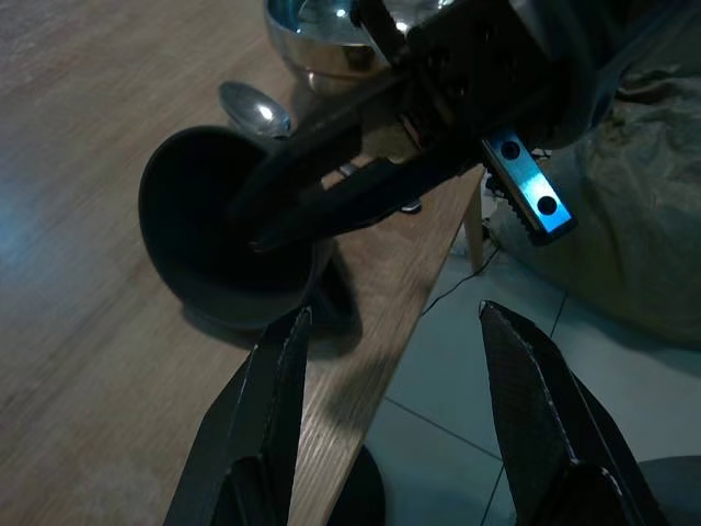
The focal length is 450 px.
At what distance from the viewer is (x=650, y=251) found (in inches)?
30.90

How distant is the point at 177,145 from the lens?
190 millimetres

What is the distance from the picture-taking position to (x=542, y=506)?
0.230ft

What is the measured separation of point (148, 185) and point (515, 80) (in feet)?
0.517

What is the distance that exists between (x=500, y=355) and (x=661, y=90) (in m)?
0.923

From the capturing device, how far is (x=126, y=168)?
1.020ft

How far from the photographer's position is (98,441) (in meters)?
0.194

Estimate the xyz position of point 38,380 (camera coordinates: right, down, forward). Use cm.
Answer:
(-15.1, 5.6, 21.3)

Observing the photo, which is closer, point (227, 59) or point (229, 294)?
point (229, 294)

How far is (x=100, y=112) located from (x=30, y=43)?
7.16 inches

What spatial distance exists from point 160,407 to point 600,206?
84.2cm

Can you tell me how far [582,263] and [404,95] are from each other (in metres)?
0.893

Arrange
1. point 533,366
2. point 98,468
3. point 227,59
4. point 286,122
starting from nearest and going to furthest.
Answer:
point 533,366 → point 98,468 → point 286,122 → point 227,59

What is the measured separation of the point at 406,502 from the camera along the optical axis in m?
0.792

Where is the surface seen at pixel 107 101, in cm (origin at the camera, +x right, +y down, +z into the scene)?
(-20.5, -13.4, 37.0)

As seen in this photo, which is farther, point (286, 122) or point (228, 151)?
point (286, 122)

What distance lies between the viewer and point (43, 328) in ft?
0.757

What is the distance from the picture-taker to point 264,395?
75mm

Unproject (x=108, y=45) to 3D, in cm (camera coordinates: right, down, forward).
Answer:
(-24.1, -21.2, 43.5)

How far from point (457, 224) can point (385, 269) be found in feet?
0.175

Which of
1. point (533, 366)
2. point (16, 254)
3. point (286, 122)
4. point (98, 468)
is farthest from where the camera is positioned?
point (286, 122)

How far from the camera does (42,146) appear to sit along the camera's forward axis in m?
0.334

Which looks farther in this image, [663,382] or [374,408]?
[663,382]
